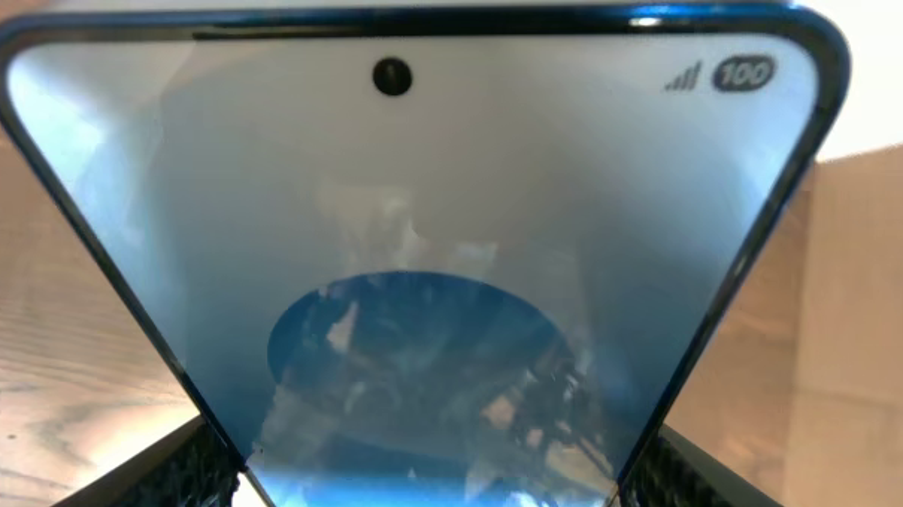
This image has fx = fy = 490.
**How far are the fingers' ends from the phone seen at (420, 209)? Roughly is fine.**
5 centimeters from the fingertips.

